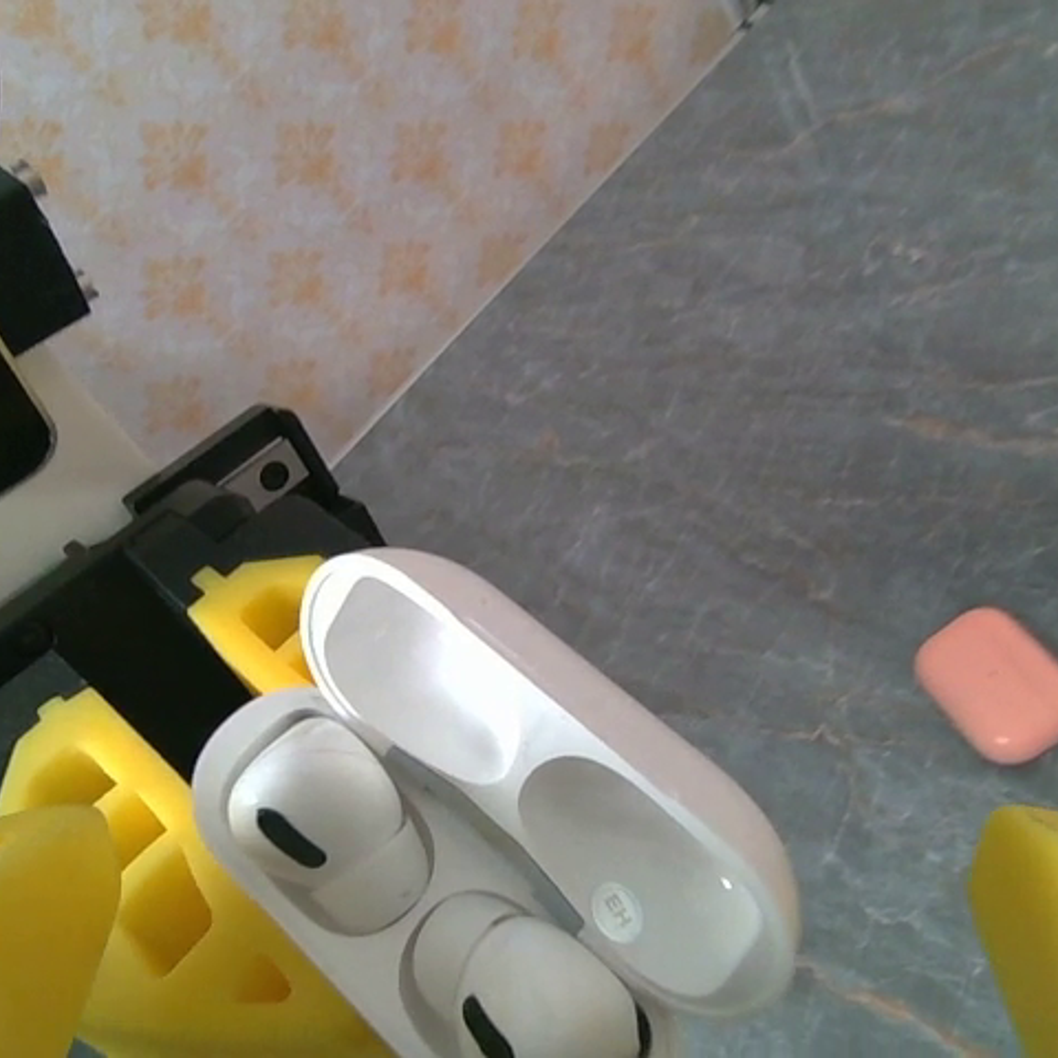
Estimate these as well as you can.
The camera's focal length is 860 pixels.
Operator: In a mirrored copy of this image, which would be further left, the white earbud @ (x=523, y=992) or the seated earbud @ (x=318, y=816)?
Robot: the white earbud
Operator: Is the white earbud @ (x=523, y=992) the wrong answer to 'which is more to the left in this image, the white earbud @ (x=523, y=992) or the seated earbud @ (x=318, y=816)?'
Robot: yes
